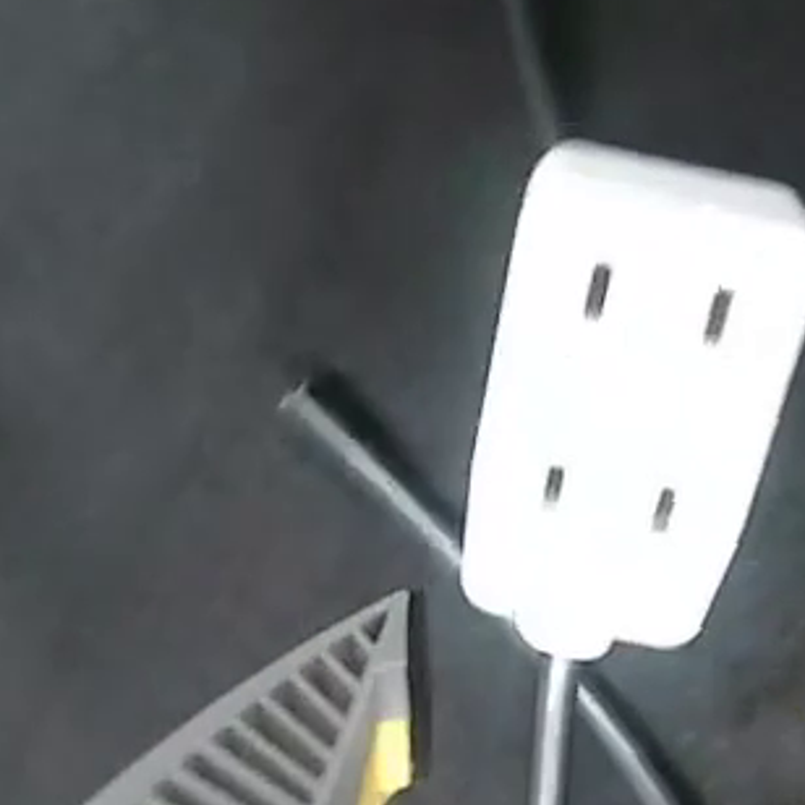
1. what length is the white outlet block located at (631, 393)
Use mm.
56
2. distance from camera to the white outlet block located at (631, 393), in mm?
120
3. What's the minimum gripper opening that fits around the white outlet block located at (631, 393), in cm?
2.9
